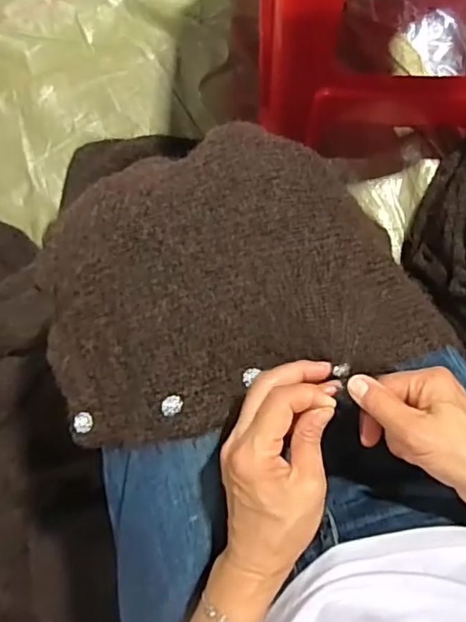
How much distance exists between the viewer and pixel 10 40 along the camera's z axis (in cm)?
98.4

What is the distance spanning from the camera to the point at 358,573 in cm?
36.7

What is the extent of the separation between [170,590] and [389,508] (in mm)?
165

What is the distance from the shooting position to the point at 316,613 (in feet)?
1.188

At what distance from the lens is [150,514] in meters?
0.444

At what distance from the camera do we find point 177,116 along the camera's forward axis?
0.916 m

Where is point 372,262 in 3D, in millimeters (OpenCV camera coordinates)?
(116, -41, 440)

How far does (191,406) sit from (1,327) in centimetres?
45.0

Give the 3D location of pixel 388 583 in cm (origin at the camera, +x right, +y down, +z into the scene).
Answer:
(9.9, 16.3, 35.6)

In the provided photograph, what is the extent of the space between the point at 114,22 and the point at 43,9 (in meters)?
0.123

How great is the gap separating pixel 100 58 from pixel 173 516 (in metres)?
0.812

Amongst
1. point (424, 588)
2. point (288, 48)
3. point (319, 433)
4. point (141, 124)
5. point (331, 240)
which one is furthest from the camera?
point (141, 124)

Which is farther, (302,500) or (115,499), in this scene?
(115,499)

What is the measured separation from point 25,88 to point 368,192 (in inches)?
23.83

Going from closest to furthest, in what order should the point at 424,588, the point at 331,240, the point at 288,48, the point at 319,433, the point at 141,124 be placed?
the point at 424,588
the point at 319,433
the point at 331,240
the point at 288,48
the point at 141,124

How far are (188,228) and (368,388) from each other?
0.183m

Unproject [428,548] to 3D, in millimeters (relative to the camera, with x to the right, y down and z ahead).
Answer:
(133, 154, 376)

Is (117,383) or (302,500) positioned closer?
(302,500)

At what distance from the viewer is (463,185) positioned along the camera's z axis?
70.6 centimetres

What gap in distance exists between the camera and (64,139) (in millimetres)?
947

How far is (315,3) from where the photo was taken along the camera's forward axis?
22.58 inches

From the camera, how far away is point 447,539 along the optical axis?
1.251 feet

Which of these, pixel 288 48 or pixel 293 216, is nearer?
pixel 293 216
